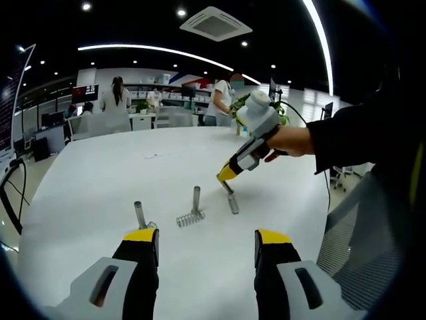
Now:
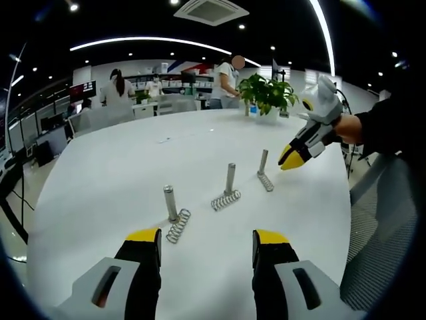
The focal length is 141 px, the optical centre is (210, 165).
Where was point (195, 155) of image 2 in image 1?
[175, 174]
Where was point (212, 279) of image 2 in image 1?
[164, 281]
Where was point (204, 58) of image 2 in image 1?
[205, 72]
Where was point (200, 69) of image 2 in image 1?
[201, 84]
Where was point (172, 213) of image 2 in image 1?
[142, 224]
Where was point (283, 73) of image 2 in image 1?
[280, 92]
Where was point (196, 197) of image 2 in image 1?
[166, 212]
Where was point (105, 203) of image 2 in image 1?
[92, 208]
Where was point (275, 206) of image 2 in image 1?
[237, 228]
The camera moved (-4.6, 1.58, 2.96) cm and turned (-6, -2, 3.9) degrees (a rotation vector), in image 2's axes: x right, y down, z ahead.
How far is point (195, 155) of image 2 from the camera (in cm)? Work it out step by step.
Match in image 1: (175, 174)
Lens distortion: small
With the camera's turn undone = (175, 174) rotated by (6, 2, -3.9) degrees = (180, 161)
Disparity in x = 180 - 195 = -15 px
Pixels from centre = 180 - 210 = -30 px
Depth = (focal length * move right - pixels from centre * move ahead) / disparity = (141 * (-4.6) - (-30) * 2.96) / (-15) = (-648.6 - (-88.8)) / (-15) = -559.8 / (-15) = 37.3 cm
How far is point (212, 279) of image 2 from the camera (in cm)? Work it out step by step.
Match in image 1: (164, 281)
Lens distortion: too large to triangulate
Depth ≈ 11.4 cm
